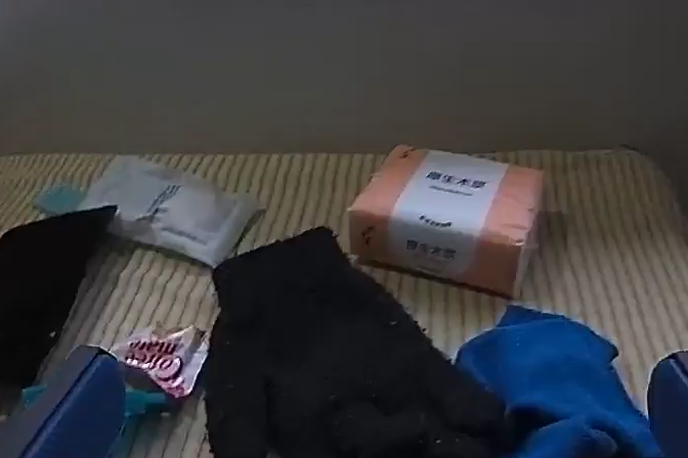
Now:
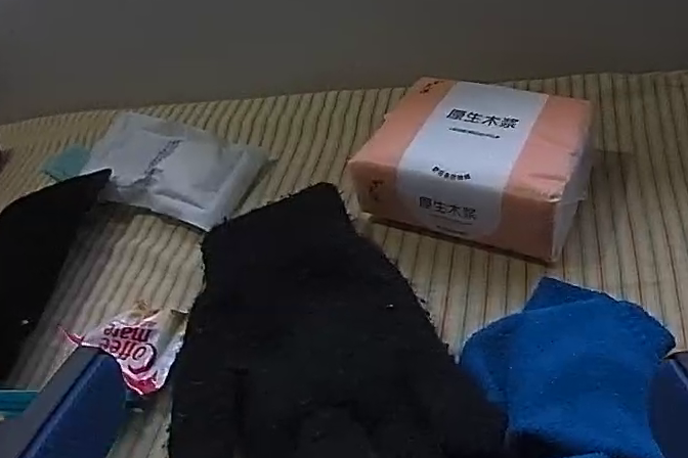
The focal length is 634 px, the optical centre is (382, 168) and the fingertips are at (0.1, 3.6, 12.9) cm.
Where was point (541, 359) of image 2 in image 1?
[521, 359]
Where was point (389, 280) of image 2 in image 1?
[388, 305]
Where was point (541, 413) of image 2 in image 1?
[529, 394]
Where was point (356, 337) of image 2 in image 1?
[368, 348]
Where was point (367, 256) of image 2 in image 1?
[367, 285]
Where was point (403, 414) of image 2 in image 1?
[419, 403]
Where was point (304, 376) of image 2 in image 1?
[328, 378]
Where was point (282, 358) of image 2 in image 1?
[305, 364]
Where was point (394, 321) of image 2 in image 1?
[398, 335]
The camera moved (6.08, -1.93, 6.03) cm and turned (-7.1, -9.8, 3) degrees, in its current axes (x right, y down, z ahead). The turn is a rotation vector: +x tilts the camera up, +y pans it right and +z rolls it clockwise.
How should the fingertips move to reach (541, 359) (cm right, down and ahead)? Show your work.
Match in image 1: (521, 359)
Lens distortion: small
With the camera's turn undone = (521, 359) rotated by (7.1, 9.8, -3) degrees = (643, 273)
Shift in x = 643 - 541 = 102 px
Pixels from centre = 643 - 382 = 261 px
Depth = (focal length × move right - pixels from centre × move ahead) / shift = (634 × 6.08 - 261 × 6.03) / 102 = (3854.72 - 1573.83) / 102 = 2280.89 / 102 = 22.4 cm
Right of the camera ≈ 5.9 cm
Down from the camera ≈ 7.1 cm
From the fingertips = (right, down, depth) - fingertips = (5.9, 7.1, 22.4) - (0.1, 3.6, 12.9) = (5.8, 3.5, 9.5) cm
Would the fingertips close on that exact spot? no
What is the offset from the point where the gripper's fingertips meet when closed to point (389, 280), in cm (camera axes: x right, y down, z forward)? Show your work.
Match in image 1: (388, 305)
Lens distortion: small
With the camera's turn undone = (388, 305) rotated by (7.1, 9.8, -3) degrees = (502, 223)
Shift in x = 502 - 389 = 113 px
Pixels from centre = 502 - 382 = 120 px
Depth = (focal length × move right - pixels from centre × move ahead) / shift = (634 × 6.08 - 120 × 6.03) / 113 = (3854.72 - 723.6) / 113 = 3131.12 / 113 = 27.7 cm
Right of the camera = (x - centre x) × depth / focal length = (389 - 382) × 27.7 / 634 = 0.3 cm
Down from the camera = (y - centre y) × depth / focal length = (280 - 168) × 27.7 / 634 = 4.9 cm
From the fingertips = (right, down, depth) - fingertips = (0.3, 4.9, 27.7) - (0.1, 3.6, 12.9) = (0.2, 1.3, 14.8) cm
Would the fingertips close on that exact spot? no
